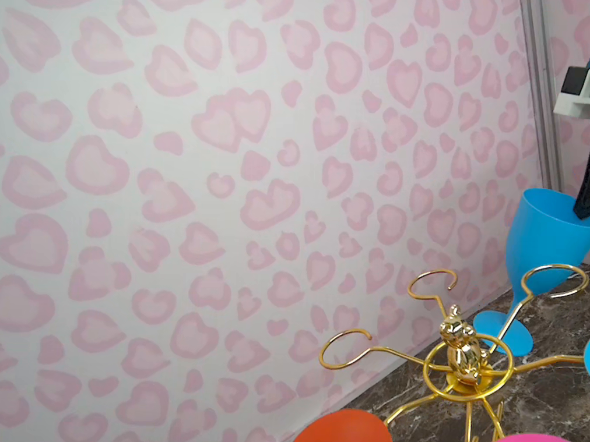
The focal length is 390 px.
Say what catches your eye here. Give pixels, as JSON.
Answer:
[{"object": "tilted matte blue wine glass", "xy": [546, 240]}]

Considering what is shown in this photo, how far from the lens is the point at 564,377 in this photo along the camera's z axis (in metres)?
0.538

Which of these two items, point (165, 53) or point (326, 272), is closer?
point (165, 53)

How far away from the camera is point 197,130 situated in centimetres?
61.1

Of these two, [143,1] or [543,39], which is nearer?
[143,1]

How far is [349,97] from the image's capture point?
0.674 metres

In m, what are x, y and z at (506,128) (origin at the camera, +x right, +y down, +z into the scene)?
(0.439, -0.179, 0.777)

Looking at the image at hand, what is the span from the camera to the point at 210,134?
617 mm

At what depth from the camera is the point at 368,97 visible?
2.241 feet

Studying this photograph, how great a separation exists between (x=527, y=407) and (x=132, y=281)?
2.011 feet

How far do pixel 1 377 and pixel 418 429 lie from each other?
0.589 meters

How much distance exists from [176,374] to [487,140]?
2.311 feet

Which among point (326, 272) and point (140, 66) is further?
point (326, 272)

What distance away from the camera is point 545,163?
2.657 ft

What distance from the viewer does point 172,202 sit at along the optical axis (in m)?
0.611

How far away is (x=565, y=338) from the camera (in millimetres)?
603

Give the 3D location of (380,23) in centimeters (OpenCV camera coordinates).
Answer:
(14.7, -30.3, 67.4)

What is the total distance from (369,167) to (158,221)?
351mm
